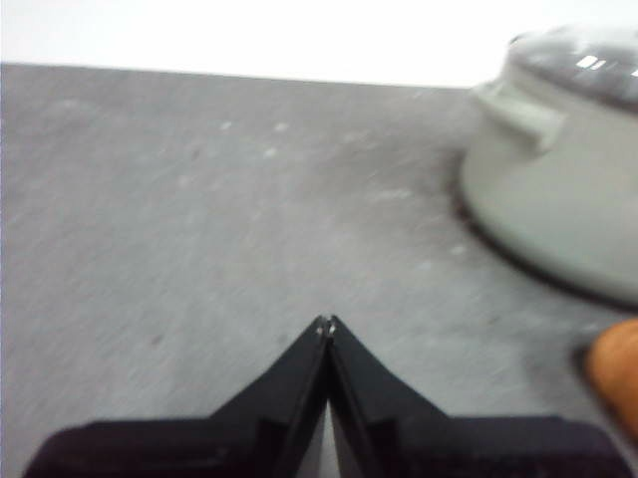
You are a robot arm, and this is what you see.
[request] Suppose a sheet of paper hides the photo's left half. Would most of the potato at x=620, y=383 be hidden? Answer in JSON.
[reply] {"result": "no"}
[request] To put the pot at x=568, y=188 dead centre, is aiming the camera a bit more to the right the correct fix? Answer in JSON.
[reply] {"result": "yes"}
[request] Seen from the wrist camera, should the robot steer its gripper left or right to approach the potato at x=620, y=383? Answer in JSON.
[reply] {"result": "right"}
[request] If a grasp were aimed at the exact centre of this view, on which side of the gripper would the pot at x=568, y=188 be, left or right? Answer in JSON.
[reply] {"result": "right"}
